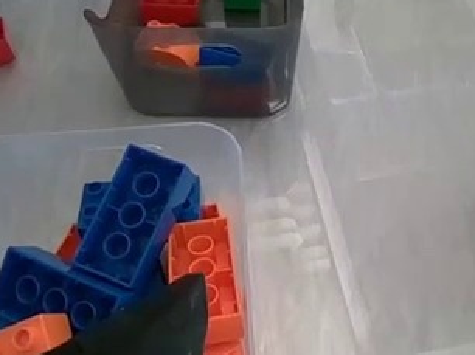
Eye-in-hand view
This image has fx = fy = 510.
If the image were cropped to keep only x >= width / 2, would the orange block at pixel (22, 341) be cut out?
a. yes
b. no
a

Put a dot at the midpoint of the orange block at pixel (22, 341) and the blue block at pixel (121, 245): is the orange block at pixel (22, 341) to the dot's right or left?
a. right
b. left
b

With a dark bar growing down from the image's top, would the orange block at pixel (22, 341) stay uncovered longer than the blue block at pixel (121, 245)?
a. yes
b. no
a

